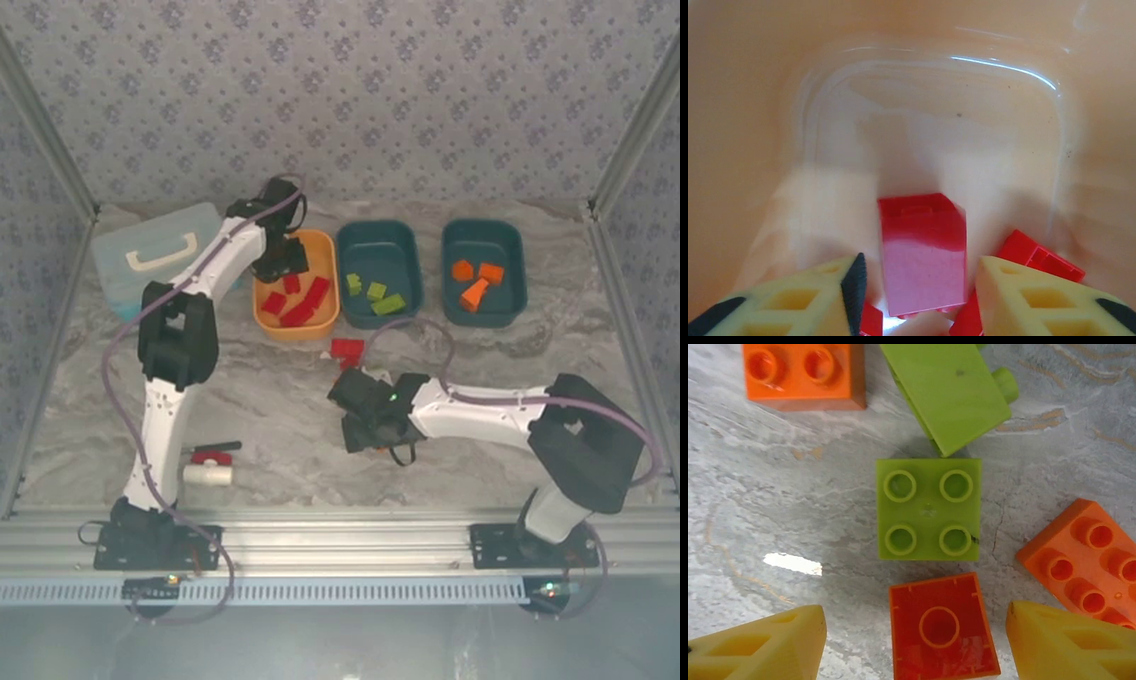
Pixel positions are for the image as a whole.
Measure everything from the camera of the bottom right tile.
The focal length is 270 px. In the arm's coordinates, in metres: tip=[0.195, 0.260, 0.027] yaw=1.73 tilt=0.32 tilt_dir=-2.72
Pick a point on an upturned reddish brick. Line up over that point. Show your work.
Upturned reddish brick: at (943, 628)
Where the gripper would land: (915, 615)
Gap right in the picture ≈ 0.009 m
Gap up in the picture ≈ -0.001 m
Picture right, in the arm's axes = (cos(yaw), sin(yaw)) = (cos(1.73), sin(1.73)) = (-0.159, 0.987)
Picture up, in the arm's axes = (-sin(yaw), cos(yaw)) = (-0.987, -0.159)
Move = gap right · picture right + gap up · picture up = 0.009 · (-0.159, 0.987) + (-0.001) · (-0.987, -0.159) = (0.000, 0.009) m
Target = tip + move = (0.195, 0.260) + (0.000, 0.009) = (0.195, 0.269) m
Distance to move = √(0.000² + 0.009²) = 0.009 m
Lined up before moving (within 0.02 m)? 0.009 < 0.02, so yes
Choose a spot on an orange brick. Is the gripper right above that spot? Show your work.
Orange brick: at (1080, 554)
Where the gripper would land: (915, 615)
Gap right in the picture ≈ 0.056 m
Gap up in the picture ≈ 0.020 m
Picture right, in the arm's axes = (cos(yaw), sin(yaw)) = (cos(1.73), sin(1.73)) = (-0.159, 0.987)
Picture up, in the arm's axes = (-sin(yaw), cos(yaw)) = (-0.987, -0.159)
Move = gap right · picture right + gap up · picture up = 0.056 · (-0.159, 0.987) + 0.020 · (-0.987, -0.159) = (-0.029, 0.052) m
Target = tip + move = (0.195, 0.260) + (-0.029, 0.052) = (0.166, 0.312) m
Distance to move = √((-0.029)² + 0.052²) = 0.060 m
Lined up (within 0.02 m)? 0.060 ≥ 0.02, so no
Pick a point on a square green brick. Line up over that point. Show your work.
Square green brick: at (927, 509)
Where the gripper would land: (915, 615)
Gap right in the picture ≈ 0.005 m
Gap up in the picture ≈ 0.038 m
Picture right, in the arm's axes = (cos(yaw), sin(yaw)) = (cos(1.73), sin(1.73)) = (-0.159, 0.987)
Picture up, in the arm's axes = (-sin(yaw), cos(yaw)) = (-0.987, -0.159)
Move = gap right · picture right + gap up · picture up = 0.005 · (-0.159, 0.987) + 0.038 · (-0.987, -0.159) = (-0.038, -0.001) m
Target = tip + move = (0.195, 0.260) + (-0.038, -0.001) = (0.157, 0.259) m
Distance to move = √((-0.038)² + (-0.001)²) = 0.038 m
Lined up before moving (within 0.02 m)? 0.038 ≥ 0.02, so no
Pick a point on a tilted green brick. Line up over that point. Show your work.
Tilted green brick: at (948, 392)
Where the gripper would land: (915, 615)
Gap right in the picture ≈ 0.011 m
Gap up in the picture ≈ 0.067 m
Picture right, in the arm's axes = (cos(yaw), sin(yaw)) = (cos(1.73), sin(1.73)) = (-0.159, 0.987)
Picture up, in the arm's axes = (-sin(yaw), cos(yaw)) = (-0.987, -0.159)
Move = gap right · picture right + gap up · picture up = 0.011 · (-0.159, 0.987) + 0.067 · (-0.987, -0.159) = (-0.068, 0.000) m
Target = tip + move = (0.195, 0.260) + (-0.068, 0.000) = (0.127, 0.260) m
Distance to move = √((-0.068)² + 0.000²) = 0.068 m
Lined up before moving (within 0.02 m)? 0.068 ≥ 0.02, so no
